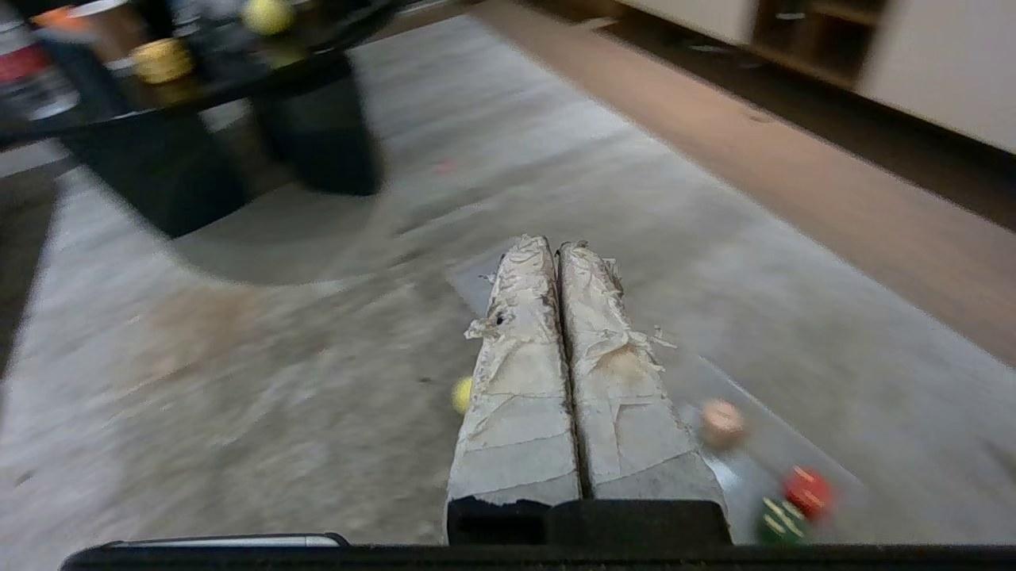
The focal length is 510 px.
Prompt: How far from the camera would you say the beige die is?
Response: 70.7 cm

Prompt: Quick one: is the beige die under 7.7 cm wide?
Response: yes

